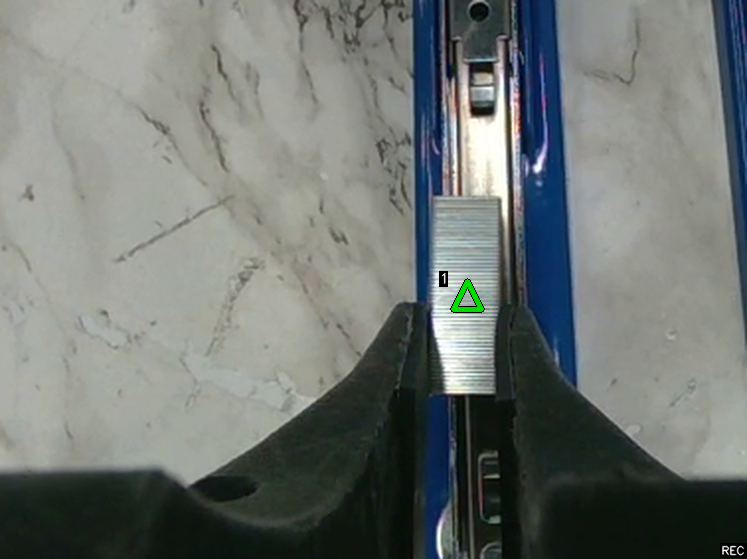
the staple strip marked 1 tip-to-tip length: 3.4 cm
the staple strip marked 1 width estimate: 1.2 cm
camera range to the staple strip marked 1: 14.8 cm
